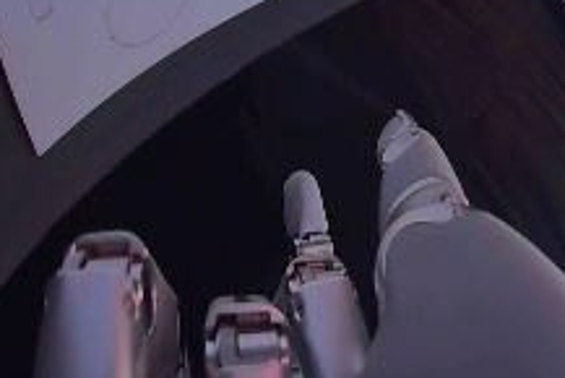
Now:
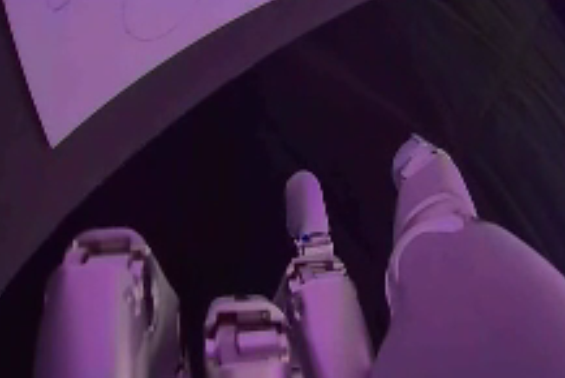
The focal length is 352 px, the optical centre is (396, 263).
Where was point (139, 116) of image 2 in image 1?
[127, 121]
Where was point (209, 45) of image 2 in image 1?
[197, 49]
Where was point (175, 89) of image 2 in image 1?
[163, 94]
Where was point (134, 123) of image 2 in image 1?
[122, 129]
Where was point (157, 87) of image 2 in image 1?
[145, 92]
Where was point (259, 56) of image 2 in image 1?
[248, 58]
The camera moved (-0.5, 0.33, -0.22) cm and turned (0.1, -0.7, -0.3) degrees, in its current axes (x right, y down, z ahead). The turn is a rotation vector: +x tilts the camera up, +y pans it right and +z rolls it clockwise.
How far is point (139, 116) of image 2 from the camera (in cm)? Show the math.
Match in image 1: (127, 121)
Lens distortion: too large to triangulate
Estimated depth: about 22.5 cm
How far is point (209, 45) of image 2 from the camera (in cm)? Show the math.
Match in image 1: (197, 49)
Lens distortion: too large to triangulate
Estimated depth: about 25.2 cm
